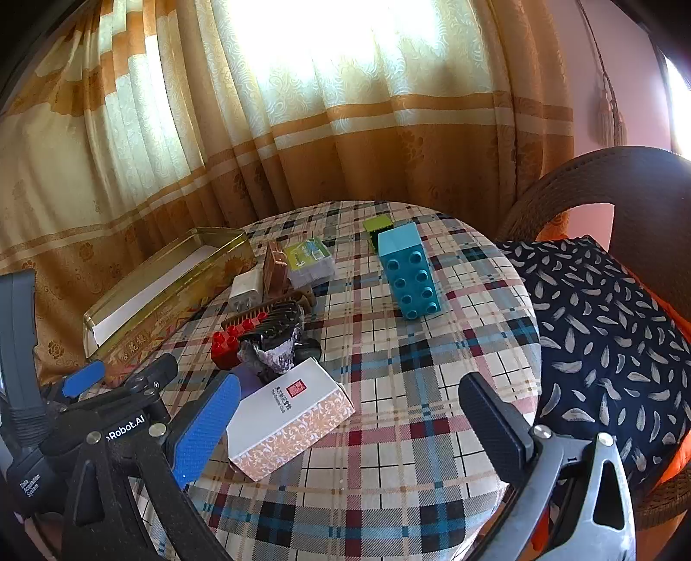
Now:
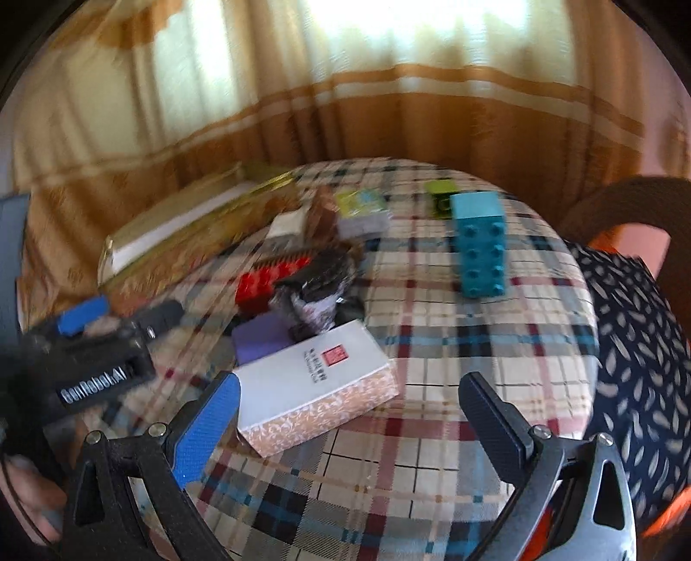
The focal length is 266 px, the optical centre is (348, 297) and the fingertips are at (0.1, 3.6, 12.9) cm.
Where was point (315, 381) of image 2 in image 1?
[283, 411]
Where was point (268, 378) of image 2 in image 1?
[246, 416]
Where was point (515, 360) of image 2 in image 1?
[454, 364]
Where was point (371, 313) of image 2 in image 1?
[326, 349]
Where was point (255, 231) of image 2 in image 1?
[219, 293]
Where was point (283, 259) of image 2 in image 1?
[246, 315]
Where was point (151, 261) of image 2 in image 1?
[131, 331]
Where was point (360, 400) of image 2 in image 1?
[323, 421]
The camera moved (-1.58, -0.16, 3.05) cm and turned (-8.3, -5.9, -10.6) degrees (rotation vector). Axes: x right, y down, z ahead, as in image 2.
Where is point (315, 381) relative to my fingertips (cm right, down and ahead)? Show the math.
Same point in image 1: (283, 411)
Lens distortion: too large to triangulate
Estimated depth ≈ 11.5 cm
Right of the camera ≈ -1.5 cm
Down from the camera ≈ 3.8 cm
From the fingertips = (right, down, depth) - fingertips = (-1.5, 3.8, 11.5) - (0.1, 3.6, 12.9) = (-1.6, 0.2, -1.4) cm
Would closing now pinch that exact spot? yes
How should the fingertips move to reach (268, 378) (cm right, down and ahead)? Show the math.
Same point in image 1: (246, 416)
Lens distortion: too large to triangulate
Estimated depth ≈ 12.2 cm
Right of the camera ≈ -3.9 cm
Down from the camera ≈ 4.0 cm
From the fingertips = (right, down, depth) - fingertips = (-3.9, 4.0, 12.2) - (0.1, 3.6, 12.9) = (-4.0, 0.4, -0.7) cm
Would closing now pinch that exact spot? maybe
